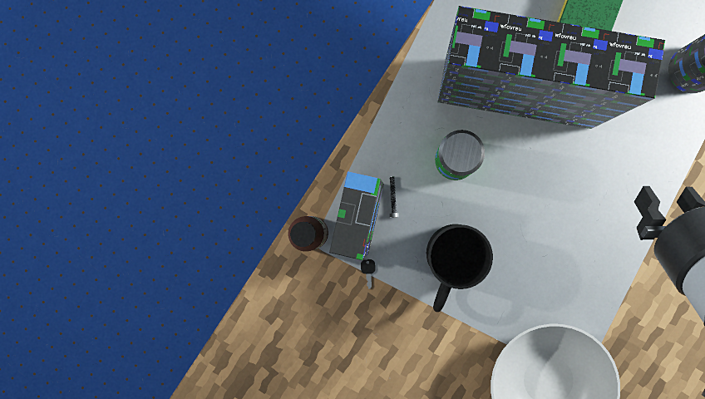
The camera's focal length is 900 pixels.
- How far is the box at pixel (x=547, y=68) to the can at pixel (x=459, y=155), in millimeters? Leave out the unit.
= 193
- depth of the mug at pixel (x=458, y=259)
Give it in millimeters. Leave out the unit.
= 1156
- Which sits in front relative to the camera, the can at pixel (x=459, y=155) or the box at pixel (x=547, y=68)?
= box
